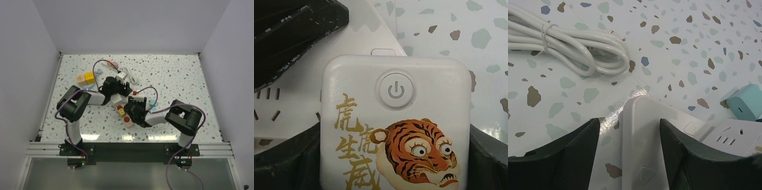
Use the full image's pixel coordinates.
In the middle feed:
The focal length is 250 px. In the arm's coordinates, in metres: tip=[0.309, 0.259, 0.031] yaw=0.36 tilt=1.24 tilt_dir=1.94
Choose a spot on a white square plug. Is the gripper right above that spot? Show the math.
White square plug: pixel (396, 130)
Going straight down, the gripper lands at: (394, 116)
Offset right in the image ~ 0.001 m
Offset up in the image ~ -0.019 m
Image right, in the arm's axes = (cos(yaw), sin(yaw)) = (cos(0.36), sin(0.36)) = (0.936, 0.352)
Image up, in the arm's axes = (-sin(yaw), cos(yaw)) = (-0.352, 0.936)
Move = offset right * image right + offset up * image up = 0.001 * (0.936, 0.352) + (-0.019) * (-0.352, 0.936) = (0.008, -0.017) m
Goal = tip + move = (0.309, 0.259) + (0.008, -0.017) = (0.317, 0.242) m
Distance to move = sqrt(0.008**2 + (-0.017)**2) = 0.019 m
Lined up (within 0.02 m)? 0.019 < 0.02, so yes
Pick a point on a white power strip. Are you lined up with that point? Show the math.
White power strip: pixel (265, 114)
Going straight down, the gripper lands at: (394, 116)
Offset right in the image ~ -0.083 m
Offset up in the image ~ 0.002 m
Image right, in the arm's axes = (cos(yaw), sin(yaw)) = (cos(0.36), sin(0.36)) = (0.936, 0.352)
Image up, in the arm's axes = (-sin(yaw), cos(yaw)) = (-0.352, 0.936)
Move = offset right * image right + offset up * image up = -0.083 * (0.936, 0.352) + 0.002 * (-0.352, 0.936) = (-0.078, -0.027) m
Goal = tip + move = (0.309, 0.259) + (-0.078, -0.027) = (0.231, 0.232) m
Distance to move = sqrt((-0.078)**2 + (-0.027)**2) = 0.083 m
Lined up (within 0.02 m)? 0.083 >= 0.02, so no
